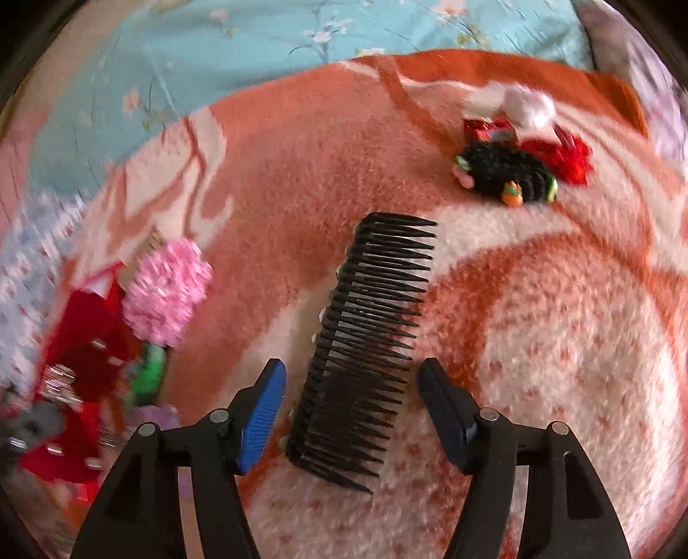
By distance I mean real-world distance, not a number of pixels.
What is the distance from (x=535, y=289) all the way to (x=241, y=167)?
1.033 ft

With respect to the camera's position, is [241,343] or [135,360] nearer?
[241,343]

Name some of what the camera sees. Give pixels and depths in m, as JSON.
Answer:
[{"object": "black comb", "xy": [370, 344], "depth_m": 0.122}]

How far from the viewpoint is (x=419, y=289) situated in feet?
0.42

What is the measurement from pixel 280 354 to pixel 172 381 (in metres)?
0.10

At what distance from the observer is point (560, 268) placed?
0.363ft

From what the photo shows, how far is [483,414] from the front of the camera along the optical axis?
73 mm

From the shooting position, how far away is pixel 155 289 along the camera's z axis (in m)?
0.17

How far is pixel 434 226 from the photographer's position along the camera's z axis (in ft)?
0.47

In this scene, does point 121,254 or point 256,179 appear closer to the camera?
point 256,179

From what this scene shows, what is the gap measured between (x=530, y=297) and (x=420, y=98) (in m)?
0.25

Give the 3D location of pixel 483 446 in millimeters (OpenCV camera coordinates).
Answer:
(40, 44, 61)

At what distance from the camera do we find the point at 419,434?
3.80 inches

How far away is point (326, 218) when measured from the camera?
181mm

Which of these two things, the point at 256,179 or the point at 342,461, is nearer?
the point at 342,461

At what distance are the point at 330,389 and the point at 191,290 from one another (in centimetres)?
13.6

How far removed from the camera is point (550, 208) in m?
0.13

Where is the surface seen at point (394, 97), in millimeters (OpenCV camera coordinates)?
(54, -230, 243)
